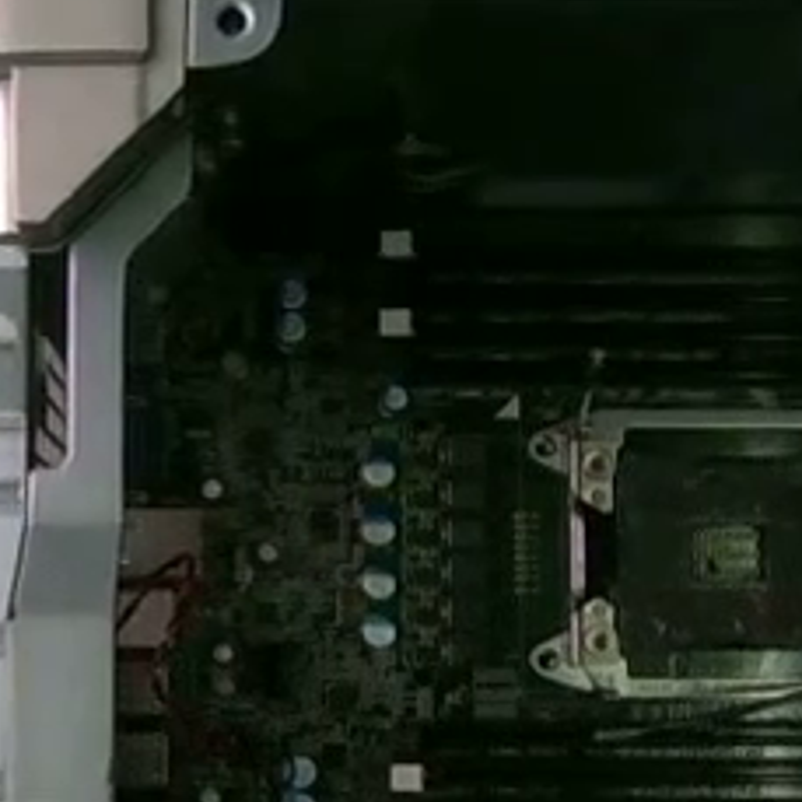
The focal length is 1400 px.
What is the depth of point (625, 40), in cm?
24.5
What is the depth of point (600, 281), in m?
0.37
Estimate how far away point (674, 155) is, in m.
0.33
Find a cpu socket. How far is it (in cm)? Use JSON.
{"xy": [737, 534], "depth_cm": 36.2}
